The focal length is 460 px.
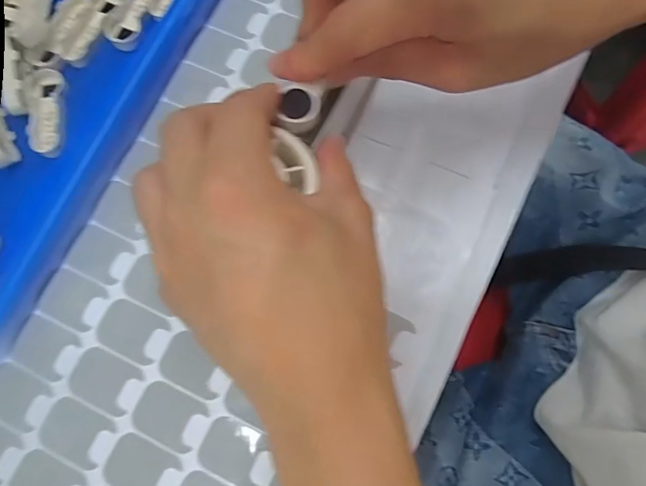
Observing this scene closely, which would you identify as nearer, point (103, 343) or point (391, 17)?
point (391, 17)

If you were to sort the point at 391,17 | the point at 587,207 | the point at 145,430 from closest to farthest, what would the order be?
the point at 391,17, the point at 145,430, the point at 587,207

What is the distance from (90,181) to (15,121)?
61mm

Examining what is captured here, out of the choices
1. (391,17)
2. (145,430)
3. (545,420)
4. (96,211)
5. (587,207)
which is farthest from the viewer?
(587,207)

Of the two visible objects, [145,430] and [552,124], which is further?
[552,124]

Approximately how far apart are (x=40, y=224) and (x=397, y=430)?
0.213 meters

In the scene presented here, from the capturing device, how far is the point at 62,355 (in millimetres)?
229

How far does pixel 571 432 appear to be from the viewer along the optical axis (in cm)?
34.3

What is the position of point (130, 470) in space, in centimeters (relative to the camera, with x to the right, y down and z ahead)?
(-9.0, 10.6, 21.6)

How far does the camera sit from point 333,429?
0.456 ft

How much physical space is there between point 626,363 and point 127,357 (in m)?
0.339

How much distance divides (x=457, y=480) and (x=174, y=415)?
0.276 metres

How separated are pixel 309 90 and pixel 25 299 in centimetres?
17.6

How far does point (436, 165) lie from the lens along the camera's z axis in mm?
244

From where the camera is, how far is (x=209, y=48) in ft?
0.876

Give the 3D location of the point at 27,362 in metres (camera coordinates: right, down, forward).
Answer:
(-0.147, 0.059, 0.230)

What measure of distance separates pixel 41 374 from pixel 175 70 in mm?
176

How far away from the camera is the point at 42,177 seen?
0.253 meters

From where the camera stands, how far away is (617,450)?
1.062 ft

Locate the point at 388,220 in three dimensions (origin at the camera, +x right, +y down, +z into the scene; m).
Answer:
(0.035, -0.012, 0.244)

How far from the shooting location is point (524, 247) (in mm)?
423

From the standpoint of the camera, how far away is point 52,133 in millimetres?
255
